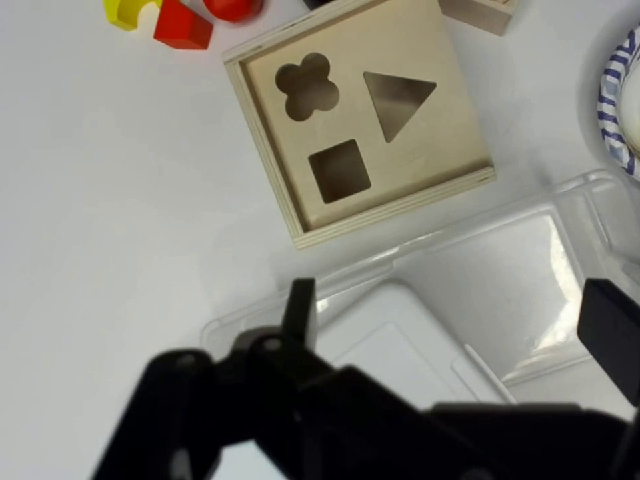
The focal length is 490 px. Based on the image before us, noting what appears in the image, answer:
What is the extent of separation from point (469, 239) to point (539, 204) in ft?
0.222

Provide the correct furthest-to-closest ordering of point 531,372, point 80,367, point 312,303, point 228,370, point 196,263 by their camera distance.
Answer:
point 80,367, point 196,263, point 531,372, point 312,303, point 228,370

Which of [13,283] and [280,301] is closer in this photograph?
[280,301]

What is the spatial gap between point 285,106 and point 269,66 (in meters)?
0.028

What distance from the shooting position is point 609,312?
0.440 ft

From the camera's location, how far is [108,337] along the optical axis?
542mm

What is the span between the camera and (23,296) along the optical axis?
22.03 inches

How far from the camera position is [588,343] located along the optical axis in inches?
5.82

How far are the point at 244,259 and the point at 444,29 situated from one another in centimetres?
28.6

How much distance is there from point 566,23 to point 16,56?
52.6 cm

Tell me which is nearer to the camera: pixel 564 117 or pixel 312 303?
pixel 312 303

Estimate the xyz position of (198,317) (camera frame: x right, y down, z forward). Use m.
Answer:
(-0.125, 0.080, 0.514)

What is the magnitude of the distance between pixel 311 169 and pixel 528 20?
237mm

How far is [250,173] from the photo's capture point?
1.570 ft

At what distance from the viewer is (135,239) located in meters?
0.518

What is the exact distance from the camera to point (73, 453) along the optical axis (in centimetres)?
57.6

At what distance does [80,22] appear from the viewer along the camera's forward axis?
19.60 inches

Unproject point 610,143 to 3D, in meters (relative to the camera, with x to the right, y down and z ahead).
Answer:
(0.230, -0.076, 0.373)

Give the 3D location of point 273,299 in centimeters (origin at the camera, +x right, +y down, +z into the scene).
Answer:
(-4.6, 5.9, 48.7)

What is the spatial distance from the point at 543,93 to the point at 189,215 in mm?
349

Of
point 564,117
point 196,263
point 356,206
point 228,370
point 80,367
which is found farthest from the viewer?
point 80,367

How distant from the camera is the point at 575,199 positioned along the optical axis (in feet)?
1.350
